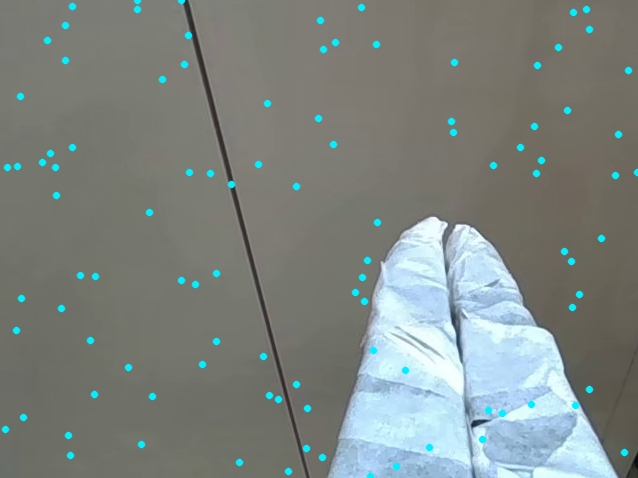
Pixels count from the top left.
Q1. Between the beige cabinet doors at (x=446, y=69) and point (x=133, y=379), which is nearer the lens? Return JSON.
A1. {"estimate": "beige cabinet doors at (x=446, y=69)"}

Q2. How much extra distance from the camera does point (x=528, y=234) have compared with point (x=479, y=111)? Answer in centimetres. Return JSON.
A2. {"estimate_cm": 9.1}

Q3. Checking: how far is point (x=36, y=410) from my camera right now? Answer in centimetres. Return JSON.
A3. {"estimate_cm": 81.1}

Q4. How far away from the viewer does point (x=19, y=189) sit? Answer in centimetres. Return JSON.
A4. {"estimate_cm": 60.1}

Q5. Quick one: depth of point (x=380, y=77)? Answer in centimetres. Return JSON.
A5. {"estimate_cm": 53.1}

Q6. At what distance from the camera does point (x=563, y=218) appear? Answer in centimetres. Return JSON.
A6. {"estimate_cm": 62.7}

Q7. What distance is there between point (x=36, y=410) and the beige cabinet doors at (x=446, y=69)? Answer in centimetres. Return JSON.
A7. {"estimate_cm": 64.7}

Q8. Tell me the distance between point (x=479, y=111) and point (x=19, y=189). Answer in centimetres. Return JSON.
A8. {"estimate_cm": 42.0}

